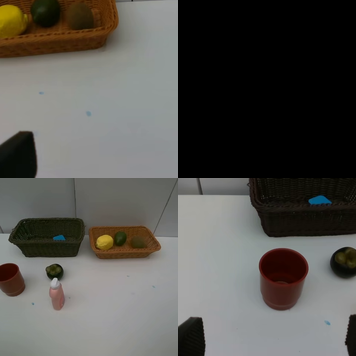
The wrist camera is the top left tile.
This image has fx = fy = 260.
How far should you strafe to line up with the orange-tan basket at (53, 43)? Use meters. 0.147 metres to the left, roughly.
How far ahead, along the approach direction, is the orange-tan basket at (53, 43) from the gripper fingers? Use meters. Close to 0.398 metres.
